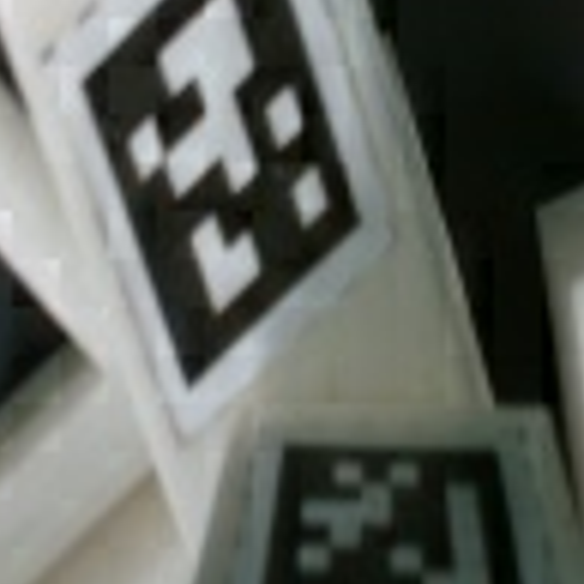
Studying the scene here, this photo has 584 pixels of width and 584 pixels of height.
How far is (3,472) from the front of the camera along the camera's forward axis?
110 mm

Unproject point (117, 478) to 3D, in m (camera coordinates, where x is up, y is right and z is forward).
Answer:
(-0.012, -0.020, 0.108)

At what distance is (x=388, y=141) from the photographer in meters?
0.09

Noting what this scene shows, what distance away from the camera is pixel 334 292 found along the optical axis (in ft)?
0.31

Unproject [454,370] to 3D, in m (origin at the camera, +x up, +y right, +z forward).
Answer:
(-0.005, 0.017, 0.097)

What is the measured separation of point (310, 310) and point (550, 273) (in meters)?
0.10

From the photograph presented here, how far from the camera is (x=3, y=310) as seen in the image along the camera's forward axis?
200 mm

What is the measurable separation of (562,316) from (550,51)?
0.03 m

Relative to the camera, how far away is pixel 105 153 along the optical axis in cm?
9.3

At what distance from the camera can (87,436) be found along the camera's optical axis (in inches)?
4.22

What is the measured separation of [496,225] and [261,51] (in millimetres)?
112

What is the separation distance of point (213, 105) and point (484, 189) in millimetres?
111

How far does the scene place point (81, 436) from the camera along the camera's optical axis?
107 mm

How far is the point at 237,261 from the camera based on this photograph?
0.09 metres

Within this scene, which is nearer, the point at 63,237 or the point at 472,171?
the point at 63,237

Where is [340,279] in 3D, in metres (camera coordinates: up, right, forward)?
(0.001, 0.005, 0.094)

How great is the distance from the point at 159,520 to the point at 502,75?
109 mm

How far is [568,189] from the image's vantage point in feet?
0.63
